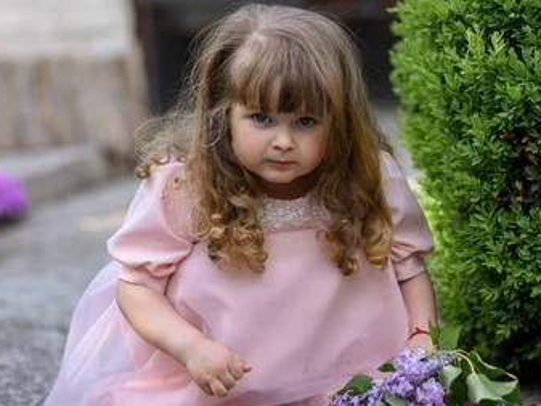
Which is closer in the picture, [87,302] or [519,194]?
[519,194]

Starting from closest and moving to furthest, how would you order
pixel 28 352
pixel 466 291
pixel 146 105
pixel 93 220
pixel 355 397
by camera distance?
pixel 355 397
pixel 466 291
pixel 28 352
pixel 93 220
pixel 146 105

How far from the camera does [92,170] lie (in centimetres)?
864

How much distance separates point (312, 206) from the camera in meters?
3.13

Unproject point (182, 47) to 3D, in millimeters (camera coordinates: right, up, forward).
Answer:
(-993, 1754, 14344)

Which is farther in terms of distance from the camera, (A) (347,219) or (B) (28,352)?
(B) (28,352)

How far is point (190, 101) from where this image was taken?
3.29 meters

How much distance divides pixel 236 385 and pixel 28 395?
935 mm

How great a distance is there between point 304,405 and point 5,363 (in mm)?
1389

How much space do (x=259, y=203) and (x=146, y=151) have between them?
36 cm

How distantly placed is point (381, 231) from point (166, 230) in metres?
0.53

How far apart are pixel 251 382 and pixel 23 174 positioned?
5021 mm

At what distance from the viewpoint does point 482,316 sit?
3253 millimetres

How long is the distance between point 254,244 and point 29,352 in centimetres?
152

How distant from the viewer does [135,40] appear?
9054 mm

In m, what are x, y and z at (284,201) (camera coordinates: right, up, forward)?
(0.04, 0.00, 3.16)

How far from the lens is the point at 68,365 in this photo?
3401 millimetres

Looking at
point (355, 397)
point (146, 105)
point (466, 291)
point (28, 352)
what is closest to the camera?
point (355, 397)

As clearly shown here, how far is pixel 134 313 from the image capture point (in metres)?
3.08

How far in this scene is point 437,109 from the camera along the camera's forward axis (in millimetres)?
3056

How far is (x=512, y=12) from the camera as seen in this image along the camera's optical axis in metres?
2.88

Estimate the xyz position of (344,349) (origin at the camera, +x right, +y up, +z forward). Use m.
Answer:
(0.18, -0.36, 3.11)

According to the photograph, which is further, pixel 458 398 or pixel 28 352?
pixel 28 352
